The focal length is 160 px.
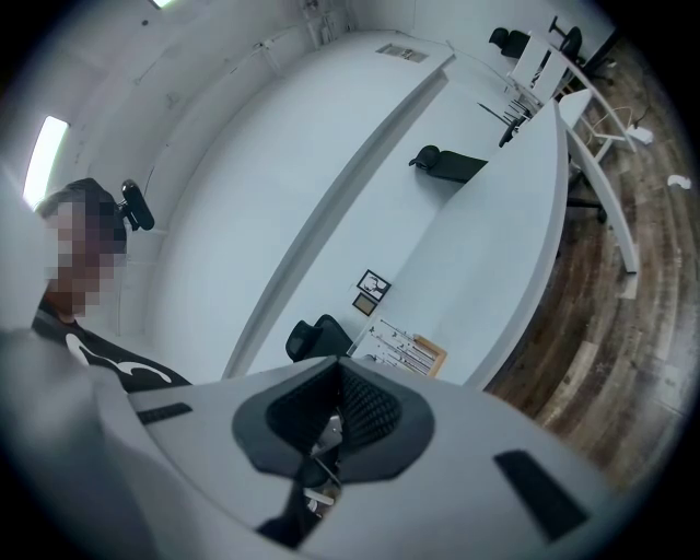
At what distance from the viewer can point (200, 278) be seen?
1176mm

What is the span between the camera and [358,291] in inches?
44.12

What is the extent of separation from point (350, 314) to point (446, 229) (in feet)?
2.606

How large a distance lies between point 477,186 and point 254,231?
134.4 cm

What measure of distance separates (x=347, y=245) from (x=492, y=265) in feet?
3.079

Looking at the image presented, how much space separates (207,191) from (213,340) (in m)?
1.345

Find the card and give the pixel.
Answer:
(398, 347)

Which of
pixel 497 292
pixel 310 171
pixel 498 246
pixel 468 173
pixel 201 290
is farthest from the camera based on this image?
pixel 201 290

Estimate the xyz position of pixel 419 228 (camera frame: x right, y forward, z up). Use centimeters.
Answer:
(49.7, 105.6, 35.2)

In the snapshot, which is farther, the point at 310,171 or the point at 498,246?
the point at 310,171

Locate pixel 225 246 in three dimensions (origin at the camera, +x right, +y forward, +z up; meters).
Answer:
(-0.953, 1.125, 0.257)

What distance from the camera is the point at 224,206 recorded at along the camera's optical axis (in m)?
1.112

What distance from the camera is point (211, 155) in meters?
1.117

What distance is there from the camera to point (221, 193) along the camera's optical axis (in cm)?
111.2

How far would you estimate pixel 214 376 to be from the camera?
122.2 cm

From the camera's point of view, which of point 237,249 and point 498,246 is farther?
point 237,249

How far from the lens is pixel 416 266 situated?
80.6 centimetres

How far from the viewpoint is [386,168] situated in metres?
1.063
